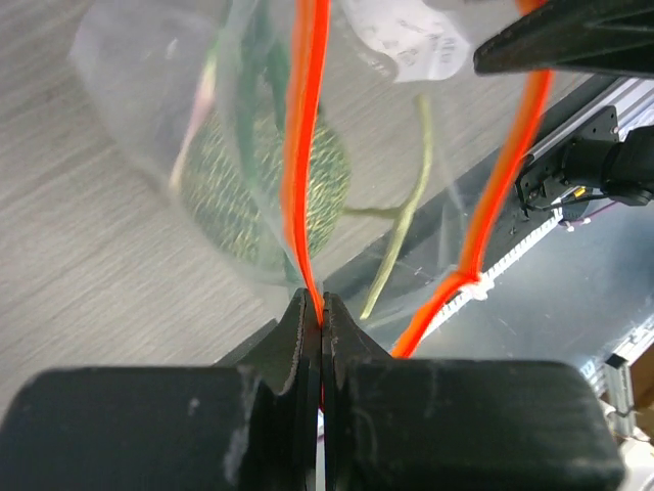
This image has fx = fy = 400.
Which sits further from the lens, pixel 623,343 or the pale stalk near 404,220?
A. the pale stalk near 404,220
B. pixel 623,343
B
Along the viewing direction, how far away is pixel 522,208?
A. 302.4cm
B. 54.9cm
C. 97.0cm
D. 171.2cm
B
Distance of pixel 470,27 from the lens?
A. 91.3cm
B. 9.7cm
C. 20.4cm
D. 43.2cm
D
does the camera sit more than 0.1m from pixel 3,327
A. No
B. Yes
B
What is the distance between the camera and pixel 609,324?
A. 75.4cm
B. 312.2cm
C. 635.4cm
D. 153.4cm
A
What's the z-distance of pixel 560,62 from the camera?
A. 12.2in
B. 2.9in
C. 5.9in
C
